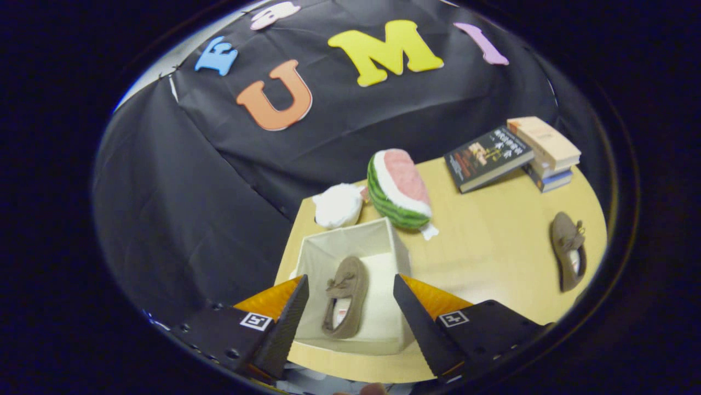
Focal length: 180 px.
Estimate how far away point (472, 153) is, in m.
0.440
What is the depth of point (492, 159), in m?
0.370
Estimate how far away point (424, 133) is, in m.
0.626
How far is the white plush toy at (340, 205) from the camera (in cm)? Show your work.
Actual span: about 14.3 cm
Edge pixels: (316, 209), (362, 202)
Span in the image = sqrt((362 - 316)^2 + (209 - 202)^2) = 47 px
Depth = focal length * actual span / span in the image = 180 * 14.3 / 47 = 54.8 cm
